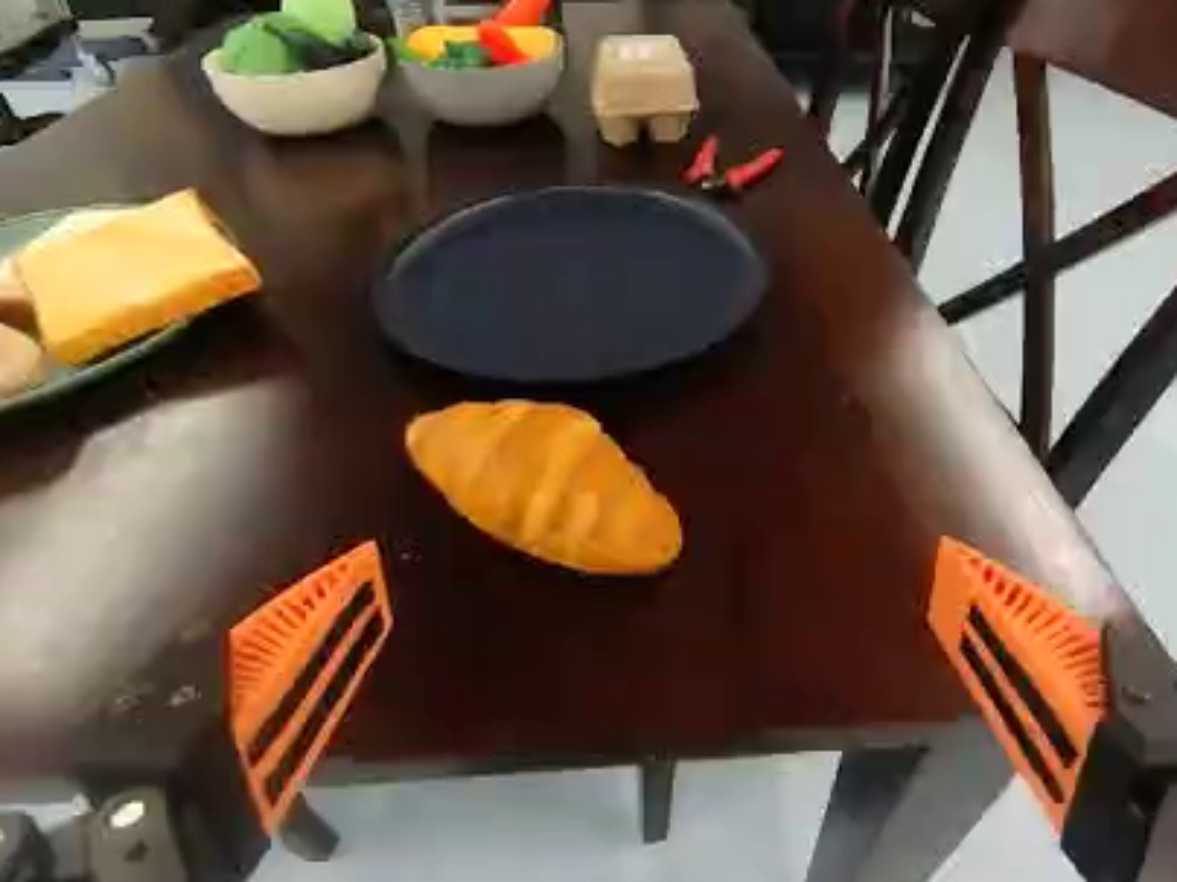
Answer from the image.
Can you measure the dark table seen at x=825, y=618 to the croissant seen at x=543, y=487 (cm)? 12.6
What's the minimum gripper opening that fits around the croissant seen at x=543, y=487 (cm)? 6.5
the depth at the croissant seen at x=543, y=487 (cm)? 28.3
